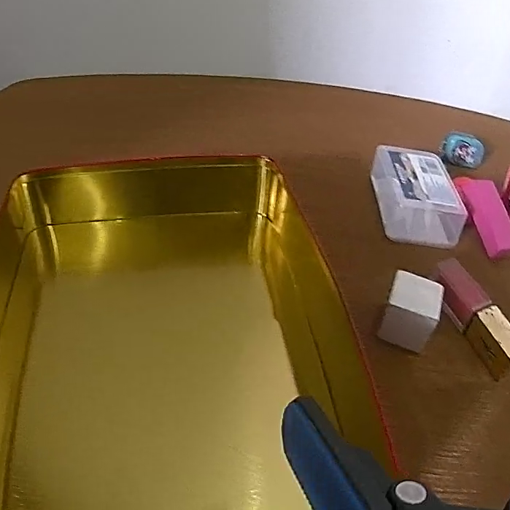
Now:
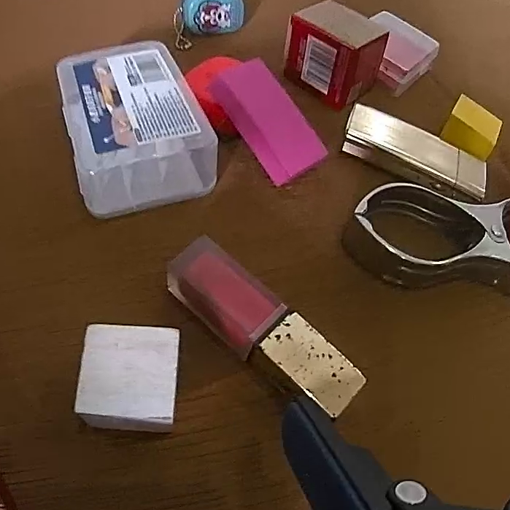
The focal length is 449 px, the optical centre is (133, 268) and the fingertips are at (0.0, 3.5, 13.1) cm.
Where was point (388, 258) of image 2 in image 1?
out of view
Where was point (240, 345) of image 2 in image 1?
[465, 316]
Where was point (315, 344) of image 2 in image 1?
[505, 322]
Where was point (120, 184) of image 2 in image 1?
[405, 224]
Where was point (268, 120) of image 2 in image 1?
[492, 215]
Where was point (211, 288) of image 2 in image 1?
[455, 283]
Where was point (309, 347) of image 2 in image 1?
[502, 323]
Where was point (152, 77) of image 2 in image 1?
[433, 172]
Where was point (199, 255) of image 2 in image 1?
[449, 265]
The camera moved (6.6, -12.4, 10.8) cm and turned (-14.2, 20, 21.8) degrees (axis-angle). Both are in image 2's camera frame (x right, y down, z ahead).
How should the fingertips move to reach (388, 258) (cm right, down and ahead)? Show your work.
Same point in image 1: out of view, so can't triangulate
Estimated depth: about 17.5 cm
Right of the camera: about 11.2 cm
Down from the camera: about -0.4 cm
Offset = (right, down, depth) - fingertips = (11.2, -0.4, 17.5) - (0.0, 3.5, 13.1) = (11.2, -3.9, 4.4) cm
Between the fingers? no
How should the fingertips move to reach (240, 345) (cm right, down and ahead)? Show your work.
Same point in image 1: (465, 316)
Lens distortion: too large to triangulate
Estimated depth: about 16.7 cm
Right of the camera: about 4.1 cm
Down from the camera: about 3.0 cm
Offset = (right, down, depth) - fingertips = (4.1, 3.0, 16.7) - (0.0, 3.5, 13.1) = (4.1, -0.5, 3.6) cm
Between the fingers? no
